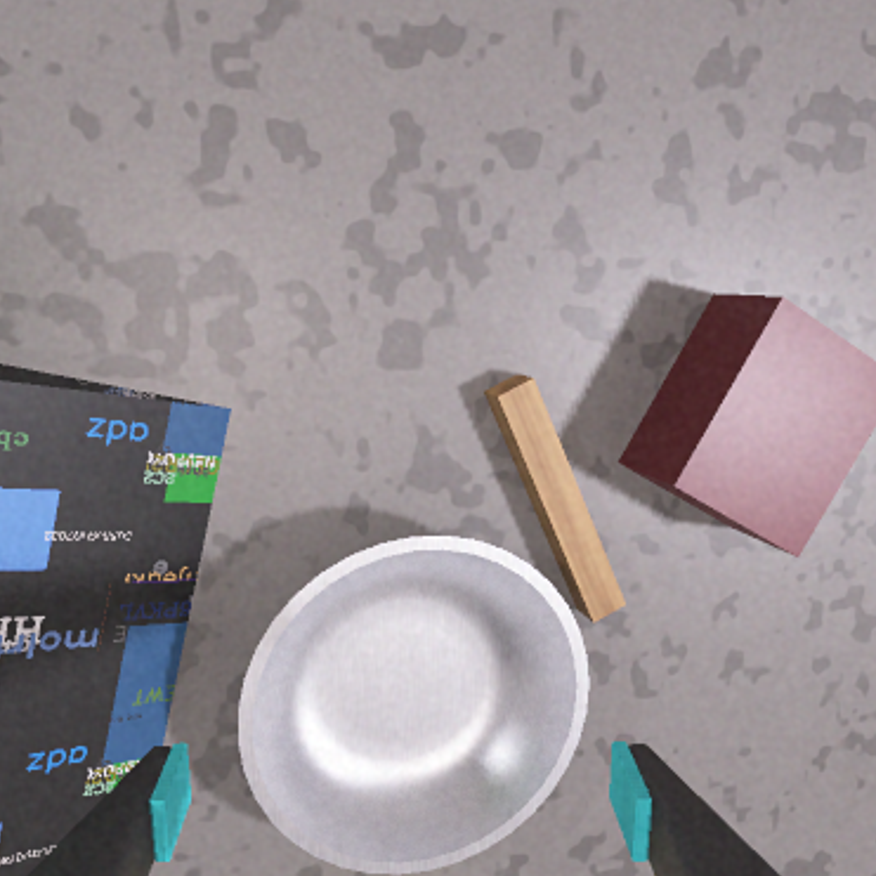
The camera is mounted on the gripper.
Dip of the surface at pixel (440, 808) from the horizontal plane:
48 degrees
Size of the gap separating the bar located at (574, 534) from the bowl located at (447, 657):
1.1cm
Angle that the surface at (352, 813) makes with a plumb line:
41 degrees
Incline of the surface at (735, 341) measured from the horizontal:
90 degrees
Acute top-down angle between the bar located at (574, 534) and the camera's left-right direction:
66 degrees
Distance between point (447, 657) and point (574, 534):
4.2cm
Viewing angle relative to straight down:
20 degrees
